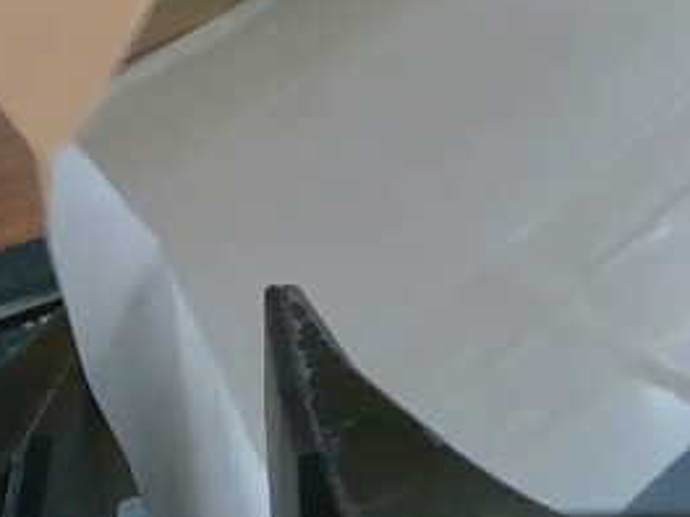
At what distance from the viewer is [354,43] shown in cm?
33.7

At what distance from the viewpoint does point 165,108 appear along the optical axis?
32.8 centimetres

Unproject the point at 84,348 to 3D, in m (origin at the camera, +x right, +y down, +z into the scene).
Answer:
(-0.029, 0.010, 0.113)

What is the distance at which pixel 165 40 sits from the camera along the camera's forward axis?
337 mm

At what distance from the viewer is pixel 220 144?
31.8 cm

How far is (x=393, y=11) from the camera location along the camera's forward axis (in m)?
0.34

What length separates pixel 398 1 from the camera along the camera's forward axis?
0.34 metres

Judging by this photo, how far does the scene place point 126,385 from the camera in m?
0.14

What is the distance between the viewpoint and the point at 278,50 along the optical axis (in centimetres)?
33.7

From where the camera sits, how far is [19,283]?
404 mm
